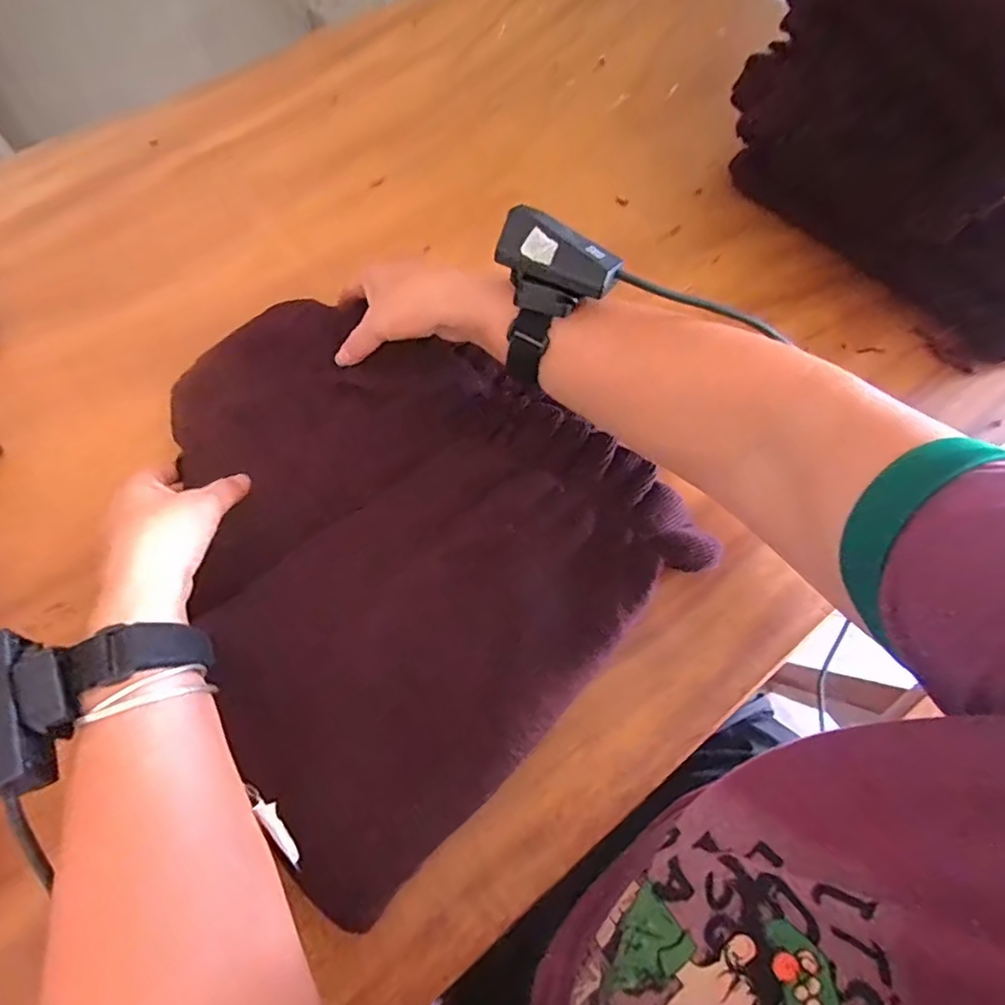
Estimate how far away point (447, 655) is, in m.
0.363
